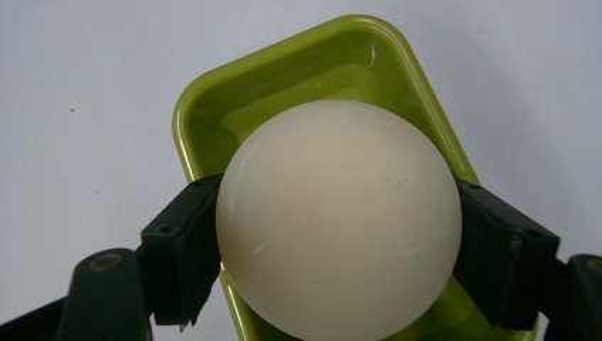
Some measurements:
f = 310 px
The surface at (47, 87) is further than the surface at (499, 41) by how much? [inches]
about 0.9 in

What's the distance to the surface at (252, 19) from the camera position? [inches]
about 6.1 in

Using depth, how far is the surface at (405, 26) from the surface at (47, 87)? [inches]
about 7.4 in

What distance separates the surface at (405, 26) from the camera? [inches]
about 5.8 in

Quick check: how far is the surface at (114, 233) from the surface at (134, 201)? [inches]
about 0.7 in

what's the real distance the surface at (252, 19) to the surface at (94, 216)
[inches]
about 4.9 in

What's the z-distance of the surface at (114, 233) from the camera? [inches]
about 5.7 in

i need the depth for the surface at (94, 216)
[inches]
about 5.8 in

